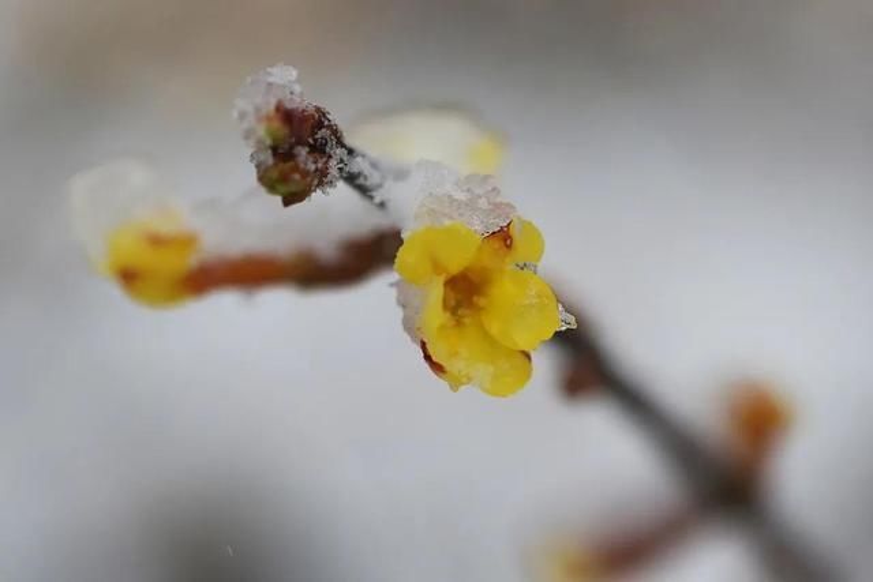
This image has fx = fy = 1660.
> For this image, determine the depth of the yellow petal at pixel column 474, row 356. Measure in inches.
6.0 in
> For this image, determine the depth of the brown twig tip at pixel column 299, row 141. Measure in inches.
5.4 in
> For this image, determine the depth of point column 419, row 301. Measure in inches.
6.0 in
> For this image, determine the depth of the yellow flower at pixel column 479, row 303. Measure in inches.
6.0 in
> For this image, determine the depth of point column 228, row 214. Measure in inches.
7.2 in
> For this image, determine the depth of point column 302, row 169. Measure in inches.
5.4 in
